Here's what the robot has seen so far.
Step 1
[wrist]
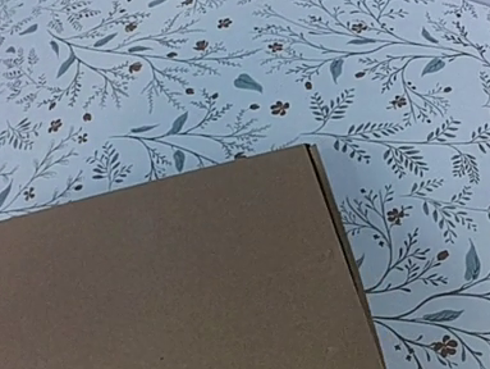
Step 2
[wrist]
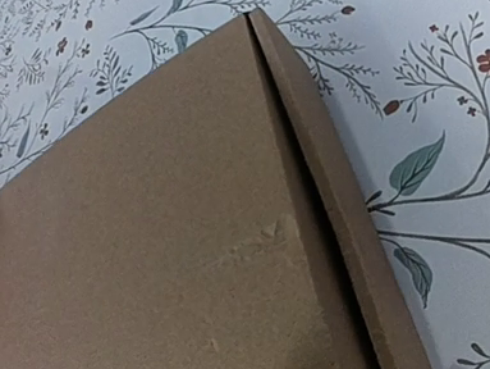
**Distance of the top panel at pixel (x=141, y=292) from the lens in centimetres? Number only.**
13.8

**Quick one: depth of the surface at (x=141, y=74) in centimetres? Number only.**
28.7

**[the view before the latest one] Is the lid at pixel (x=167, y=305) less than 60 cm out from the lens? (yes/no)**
yes

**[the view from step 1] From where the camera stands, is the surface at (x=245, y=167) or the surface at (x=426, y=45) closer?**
surface at (x=245, y=167)

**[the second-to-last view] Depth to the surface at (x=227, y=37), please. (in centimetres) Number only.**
44.6

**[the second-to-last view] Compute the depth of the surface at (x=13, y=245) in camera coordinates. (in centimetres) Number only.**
28.4

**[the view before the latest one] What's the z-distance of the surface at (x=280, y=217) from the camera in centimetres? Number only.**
25.2

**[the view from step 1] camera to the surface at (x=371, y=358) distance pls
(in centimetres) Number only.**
18.1

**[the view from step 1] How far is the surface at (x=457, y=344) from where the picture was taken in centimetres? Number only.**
26.2

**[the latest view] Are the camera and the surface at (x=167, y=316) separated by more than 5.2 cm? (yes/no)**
yes

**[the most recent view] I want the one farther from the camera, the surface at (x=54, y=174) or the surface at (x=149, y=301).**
surface at (x=54, y=174)

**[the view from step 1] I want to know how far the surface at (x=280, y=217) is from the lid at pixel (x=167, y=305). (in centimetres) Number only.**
8.2

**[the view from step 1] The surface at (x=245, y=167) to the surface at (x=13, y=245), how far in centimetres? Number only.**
17.6

